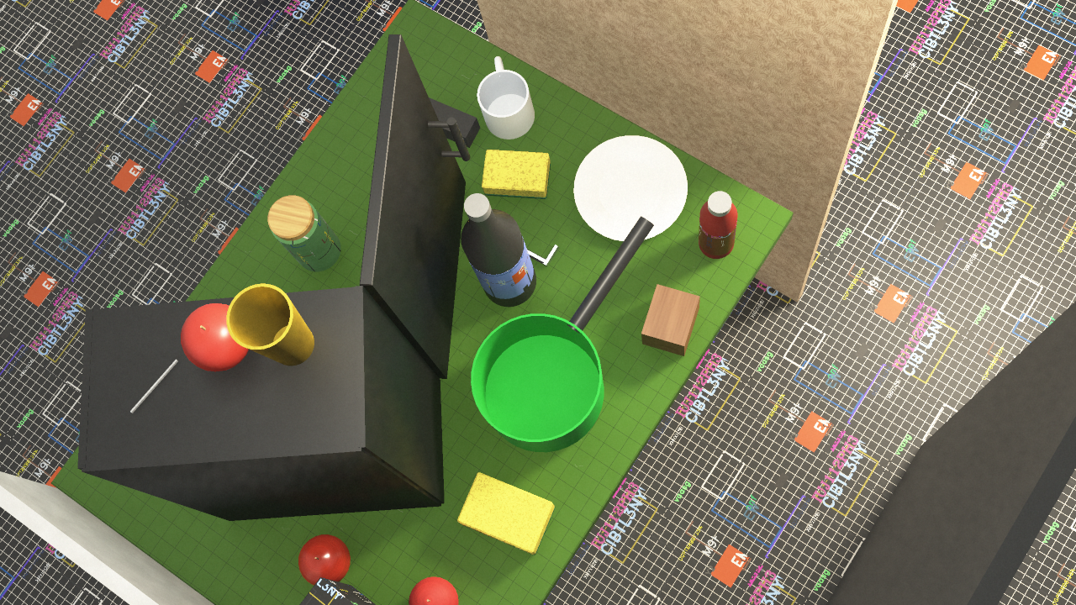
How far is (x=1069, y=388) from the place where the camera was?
3.809 ft

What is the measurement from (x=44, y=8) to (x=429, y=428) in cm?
187.1

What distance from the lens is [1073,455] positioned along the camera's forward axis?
104.1 centimetres

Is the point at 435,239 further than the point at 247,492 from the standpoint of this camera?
Yes

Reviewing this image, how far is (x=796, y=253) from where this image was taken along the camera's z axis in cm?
230.7

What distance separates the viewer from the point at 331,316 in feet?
4.29

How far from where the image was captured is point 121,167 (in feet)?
9.21

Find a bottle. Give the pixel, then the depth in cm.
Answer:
(497, 253), 156.3 cm

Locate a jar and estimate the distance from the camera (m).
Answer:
(303, 233), 1.667 m

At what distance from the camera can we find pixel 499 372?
5.668 feet

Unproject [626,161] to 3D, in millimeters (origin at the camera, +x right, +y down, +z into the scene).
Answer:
(126, -200, 1794)

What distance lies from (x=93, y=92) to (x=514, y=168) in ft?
4.90

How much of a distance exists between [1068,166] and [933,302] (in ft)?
1.32

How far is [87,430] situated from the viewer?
1302mm

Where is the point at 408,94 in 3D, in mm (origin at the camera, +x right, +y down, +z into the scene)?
(-148, -238, 1441)

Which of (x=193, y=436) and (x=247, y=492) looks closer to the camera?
(x=193, y=436)

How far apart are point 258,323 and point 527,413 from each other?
53.3 centimetres

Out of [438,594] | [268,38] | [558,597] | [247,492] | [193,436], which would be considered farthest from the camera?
[268,38]

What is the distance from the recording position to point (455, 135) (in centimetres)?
156.7
